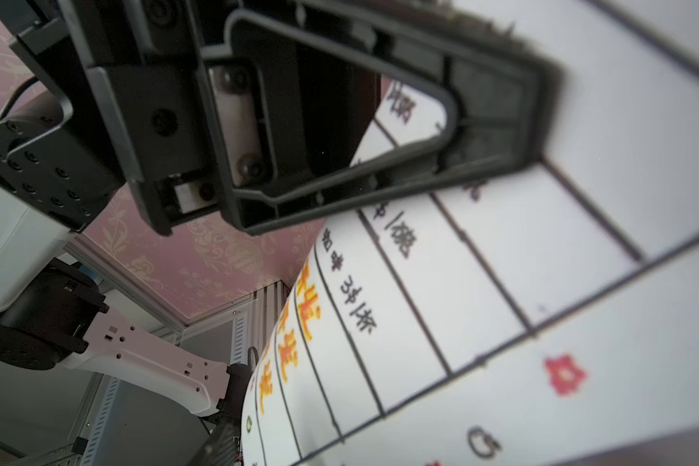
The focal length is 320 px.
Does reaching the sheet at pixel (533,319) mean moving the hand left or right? Right
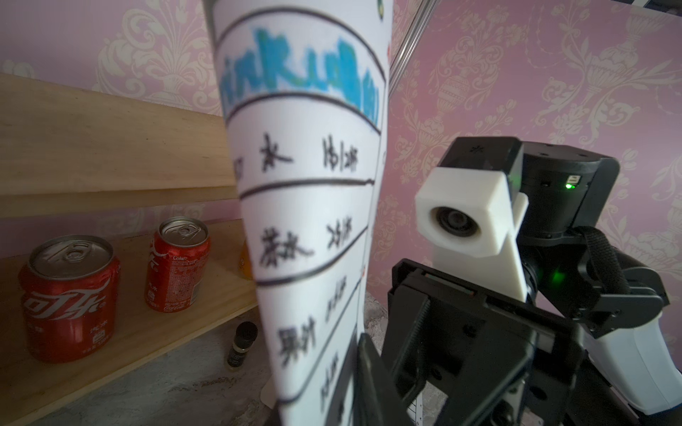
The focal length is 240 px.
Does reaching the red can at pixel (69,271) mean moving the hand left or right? Left
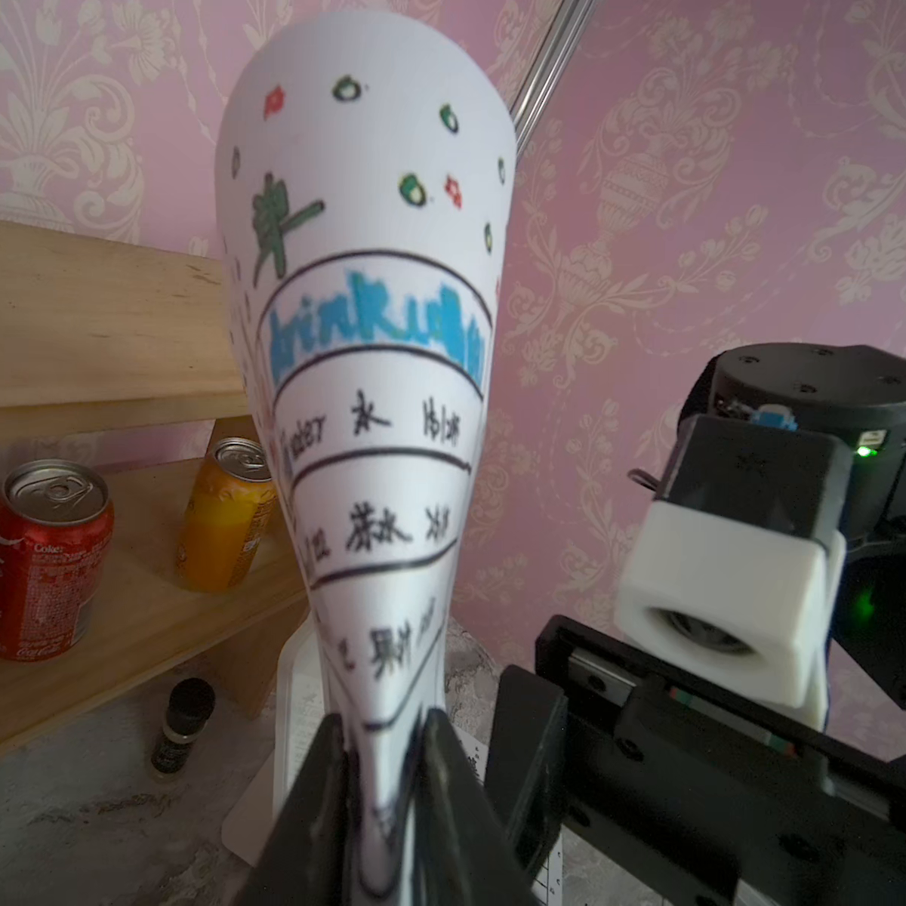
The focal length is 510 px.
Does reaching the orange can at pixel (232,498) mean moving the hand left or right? Left
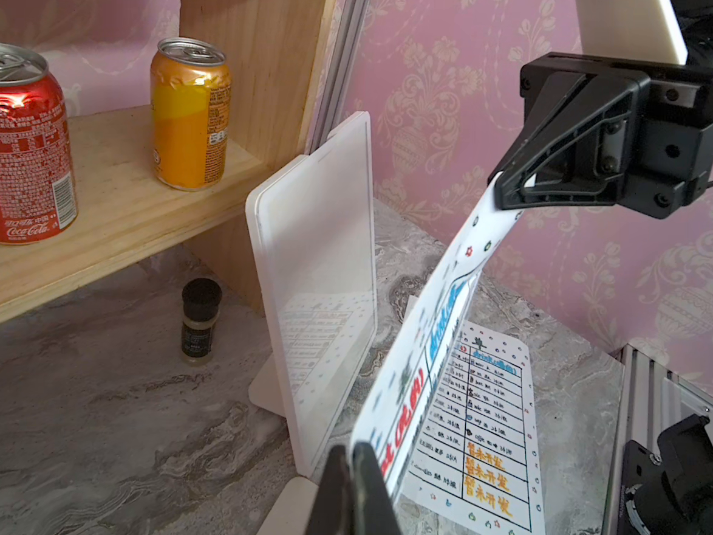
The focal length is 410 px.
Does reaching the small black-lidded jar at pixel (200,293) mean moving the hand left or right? Left
